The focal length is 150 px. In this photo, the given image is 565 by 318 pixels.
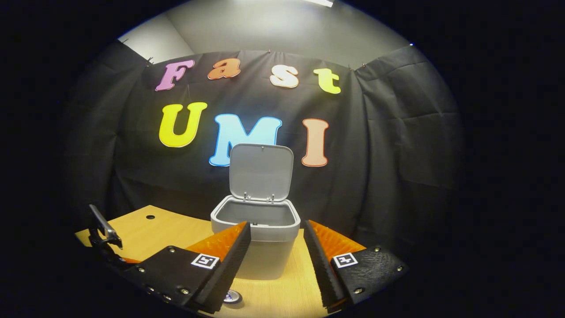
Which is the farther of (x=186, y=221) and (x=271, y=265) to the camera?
(x=186, y=221)

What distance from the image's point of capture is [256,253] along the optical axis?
0.25m

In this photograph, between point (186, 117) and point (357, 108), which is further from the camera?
point (357, 108)

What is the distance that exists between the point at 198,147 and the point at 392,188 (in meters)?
1.13

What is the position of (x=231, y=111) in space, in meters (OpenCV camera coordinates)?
(-0.274, -0.315, 0.697)

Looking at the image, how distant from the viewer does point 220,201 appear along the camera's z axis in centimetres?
67.8

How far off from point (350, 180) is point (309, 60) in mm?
1046

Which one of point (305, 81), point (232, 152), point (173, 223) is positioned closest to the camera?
point (232, 152)

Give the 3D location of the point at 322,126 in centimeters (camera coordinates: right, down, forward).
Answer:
(24.6, -24.2, 78.9)

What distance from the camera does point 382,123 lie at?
2.327 ft

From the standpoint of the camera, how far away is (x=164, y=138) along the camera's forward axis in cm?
61.3

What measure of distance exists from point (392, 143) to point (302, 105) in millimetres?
614

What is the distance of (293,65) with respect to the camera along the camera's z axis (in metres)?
0.77

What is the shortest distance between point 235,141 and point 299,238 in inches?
25.72

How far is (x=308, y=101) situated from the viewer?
2.529 feet

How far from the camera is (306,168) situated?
77.3cm

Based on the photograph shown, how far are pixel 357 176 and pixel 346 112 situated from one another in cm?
48.6

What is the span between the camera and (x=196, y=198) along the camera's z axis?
0.65 m

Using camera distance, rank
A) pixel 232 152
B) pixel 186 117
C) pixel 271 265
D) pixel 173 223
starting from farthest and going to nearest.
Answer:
pixel 186 117 → pixel 173 223 → pixel 232 152 → pixel 271 265

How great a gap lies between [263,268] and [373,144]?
949 mm

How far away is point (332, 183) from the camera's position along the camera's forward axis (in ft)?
2.63

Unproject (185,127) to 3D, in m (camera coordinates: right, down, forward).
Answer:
(-0.544, -0.224, 0.650)

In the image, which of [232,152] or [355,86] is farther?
[355,86]
